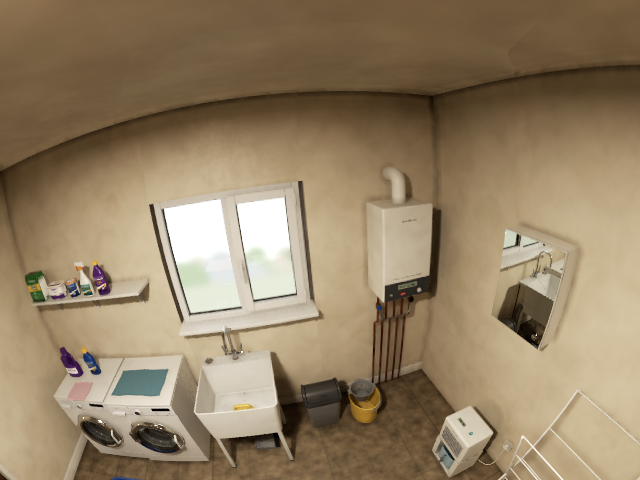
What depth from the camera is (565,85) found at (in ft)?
2.624

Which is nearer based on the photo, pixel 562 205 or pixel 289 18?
pixel 289 18

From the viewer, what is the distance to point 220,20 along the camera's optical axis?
576 mm

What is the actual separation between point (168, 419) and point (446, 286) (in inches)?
96.35

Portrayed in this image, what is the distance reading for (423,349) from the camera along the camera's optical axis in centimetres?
263.7

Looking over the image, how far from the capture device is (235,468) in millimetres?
1696

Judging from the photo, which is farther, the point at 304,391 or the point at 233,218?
the point at 304,391

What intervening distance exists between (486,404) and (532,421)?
1.658 feet

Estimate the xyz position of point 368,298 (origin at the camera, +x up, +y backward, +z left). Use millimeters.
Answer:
(-491, -2269, -407)

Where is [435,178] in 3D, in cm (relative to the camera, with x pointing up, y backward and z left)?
(50.2, -209.2, -94.2)

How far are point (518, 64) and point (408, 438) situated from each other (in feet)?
9.023

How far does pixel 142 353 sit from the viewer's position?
1.956 metres

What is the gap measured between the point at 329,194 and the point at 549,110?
1.508 metres

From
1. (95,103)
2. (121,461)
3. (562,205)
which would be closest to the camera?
(95,103)

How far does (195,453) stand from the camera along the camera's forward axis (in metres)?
1.666

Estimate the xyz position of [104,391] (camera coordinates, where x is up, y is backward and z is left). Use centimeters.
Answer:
(-118.1, -146.8, 167.9)

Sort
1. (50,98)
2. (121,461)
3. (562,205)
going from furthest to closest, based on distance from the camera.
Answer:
(121,461) > (562,205) > (50,98)

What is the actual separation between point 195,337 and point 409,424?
6.664ft

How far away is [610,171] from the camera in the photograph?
695mm

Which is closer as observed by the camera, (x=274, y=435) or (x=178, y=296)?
(x=178, y=296)

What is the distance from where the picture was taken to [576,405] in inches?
33.47

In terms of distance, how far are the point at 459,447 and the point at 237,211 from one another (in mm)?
2277

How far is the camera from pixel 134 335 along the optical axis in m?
1.895
